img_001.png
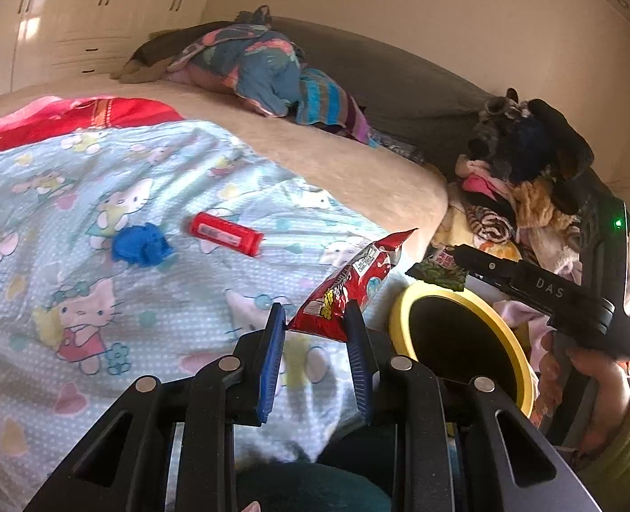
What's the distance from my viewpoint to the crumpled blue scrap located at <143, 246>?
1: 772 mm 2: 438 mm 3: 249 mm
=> 3
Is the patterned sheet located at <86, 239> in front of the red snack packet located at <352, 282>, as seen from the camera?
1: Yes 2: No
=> 2
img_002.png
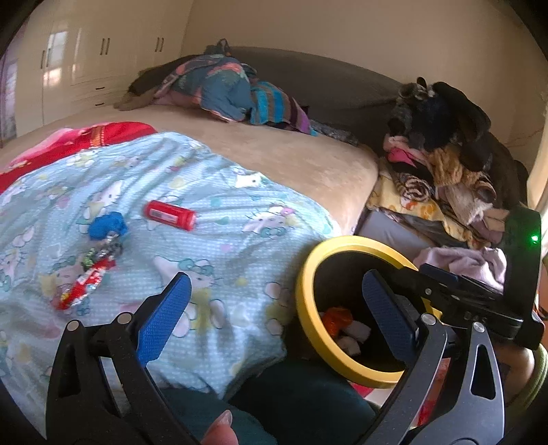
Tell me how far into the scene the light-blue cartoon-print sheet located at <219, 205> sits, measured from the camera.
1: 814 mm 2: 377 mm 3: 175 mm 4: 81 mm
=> 2
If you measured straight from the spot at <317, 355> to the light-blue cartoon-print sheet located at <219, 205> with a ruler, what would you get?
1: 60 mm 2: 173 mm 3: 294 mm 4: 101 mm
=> 3
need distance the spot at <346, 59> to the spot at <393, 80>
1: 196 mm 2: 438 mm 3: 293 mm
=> 2
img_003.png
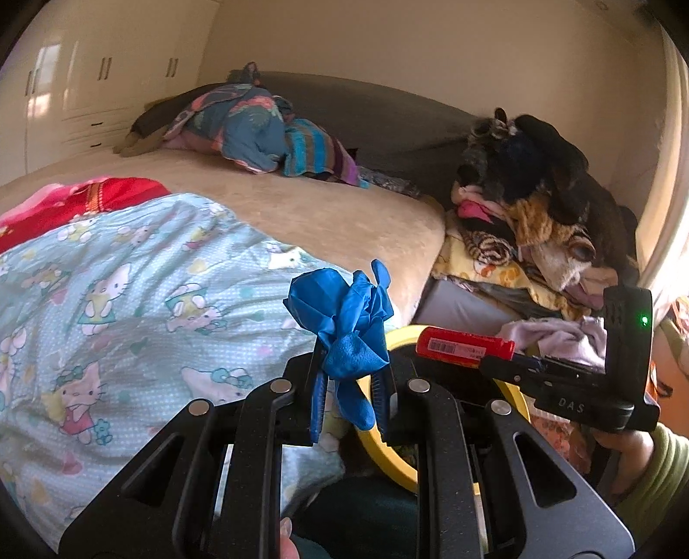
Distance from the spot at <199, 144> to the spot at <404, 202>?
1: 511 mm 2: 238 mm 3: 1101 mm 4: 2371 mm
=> 3
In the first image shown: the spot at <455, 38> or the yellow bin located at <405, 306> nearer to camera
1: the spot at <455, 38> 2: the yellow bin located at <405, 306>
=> 2
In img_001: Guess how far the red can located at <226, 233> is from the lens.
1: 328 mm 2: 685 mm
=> 1
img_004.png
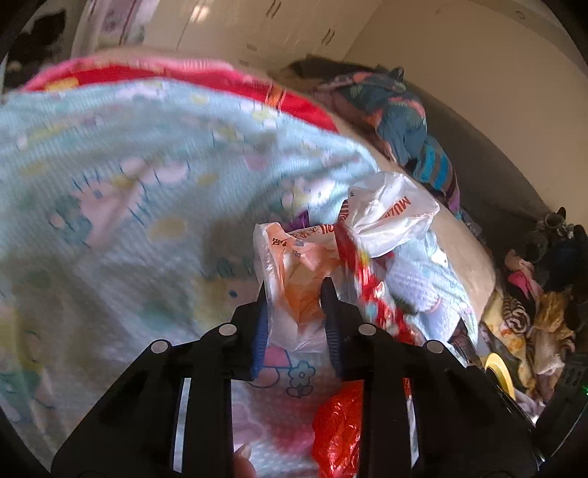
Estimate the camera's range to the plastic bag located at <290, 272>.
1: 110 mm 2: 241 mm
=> 1
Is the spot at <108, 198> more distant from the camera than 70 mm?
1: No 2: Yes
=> 2
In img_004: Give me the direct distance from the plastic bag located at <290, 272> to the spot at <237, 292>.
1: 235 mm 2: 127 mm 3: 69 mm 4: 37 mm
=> 3
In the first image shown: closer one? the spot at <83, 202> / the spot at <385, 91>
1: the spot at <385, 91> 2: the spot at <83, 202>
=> 2
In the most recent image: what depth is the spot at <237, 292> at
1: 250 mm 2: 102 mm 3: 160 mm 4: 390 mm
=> 3
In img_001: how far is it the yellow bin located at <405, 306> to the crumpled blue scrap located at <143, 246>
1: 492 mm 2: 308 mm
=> 2
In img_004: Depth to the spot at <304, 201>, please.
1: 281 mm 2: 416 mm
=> 1
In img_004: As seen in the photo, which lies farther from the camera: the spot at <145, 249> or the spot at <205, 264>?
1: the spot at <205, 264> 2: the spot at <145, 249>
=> 1
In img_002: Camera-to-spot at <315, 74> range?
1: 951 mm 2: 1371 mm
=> 2
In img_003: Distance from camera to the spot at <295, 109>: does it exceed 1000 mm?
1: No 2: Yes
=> 2
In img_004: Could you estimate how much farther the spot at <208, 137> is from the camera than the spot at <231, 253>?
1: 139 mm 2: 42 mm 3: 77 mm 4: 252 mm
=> 3
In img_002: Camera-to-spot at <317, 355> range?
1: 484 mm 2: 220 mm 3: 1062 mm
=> 2
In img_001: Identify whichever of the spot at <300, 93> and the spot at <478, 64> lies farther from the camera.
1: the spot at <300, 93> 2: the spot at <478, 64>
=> 2
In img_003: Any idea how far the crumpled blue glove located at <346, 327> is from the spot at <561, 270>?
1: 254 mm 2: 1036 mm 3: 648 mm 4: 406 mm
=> 2
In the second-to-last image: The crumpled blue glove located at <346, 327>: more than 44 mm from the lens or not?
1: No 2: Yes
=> 2
